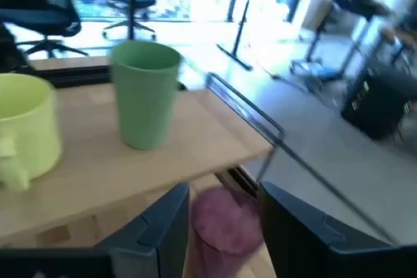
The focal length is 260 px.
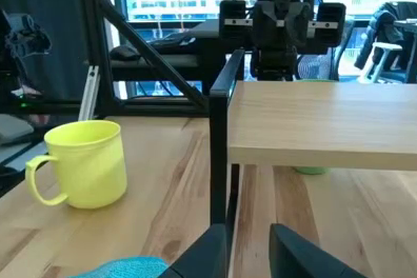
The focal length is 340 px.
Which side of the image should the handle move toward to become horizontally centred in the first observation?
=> Right
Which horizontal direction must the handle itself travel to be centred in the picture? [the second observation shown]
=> Right
